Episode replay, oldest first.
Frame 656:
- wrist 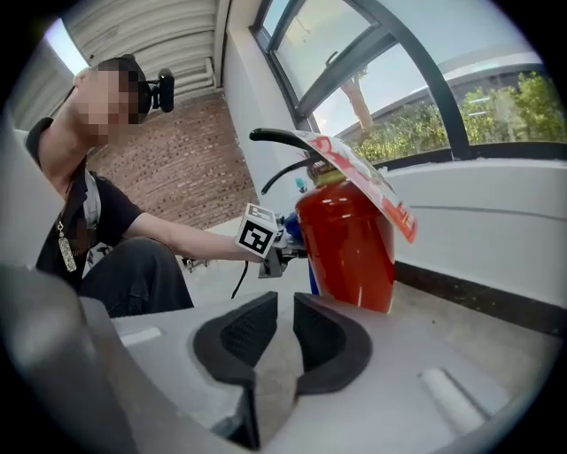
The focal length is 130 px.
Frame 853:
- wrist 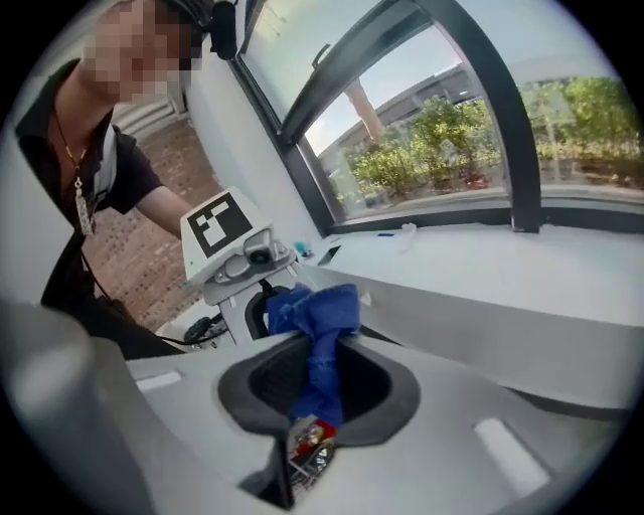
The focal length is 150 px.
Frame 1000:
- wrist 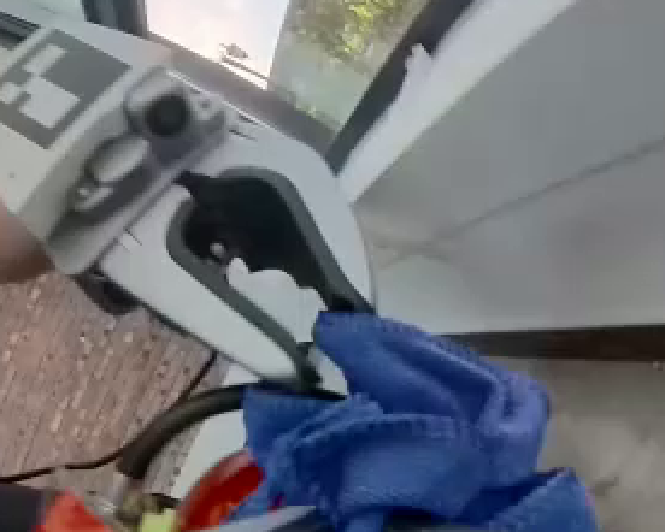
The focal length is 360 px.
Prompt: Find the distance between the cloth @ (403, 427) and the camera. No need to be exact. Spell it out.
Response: Four inches.

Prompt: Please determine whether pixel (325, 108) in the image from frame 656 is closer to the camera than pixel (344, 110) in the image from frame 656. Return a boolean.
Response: False

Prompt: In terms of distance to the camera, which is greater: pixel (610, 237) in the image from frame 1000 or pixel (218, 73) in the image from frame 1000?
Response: Pixel (218, 73) in the image from frame 1000.

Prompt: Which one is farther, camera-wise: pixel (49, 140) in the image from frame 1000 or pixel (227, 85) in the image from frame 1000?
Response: Pixel (227, 85) in the image from frame 1000.

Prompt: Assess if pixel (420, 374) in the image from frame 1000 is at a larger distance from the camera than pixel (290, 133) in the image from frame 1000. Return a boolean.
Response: False

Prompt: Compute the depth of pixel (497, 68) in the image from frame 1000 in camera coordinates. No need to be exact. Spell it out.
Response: Seven inches.

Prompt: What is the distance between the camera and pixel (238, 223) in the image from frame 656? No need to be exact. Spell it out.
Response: Seventy-six inches.

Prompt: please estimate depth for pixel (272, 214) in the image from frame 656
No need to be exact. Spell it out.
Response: Eleven inches.

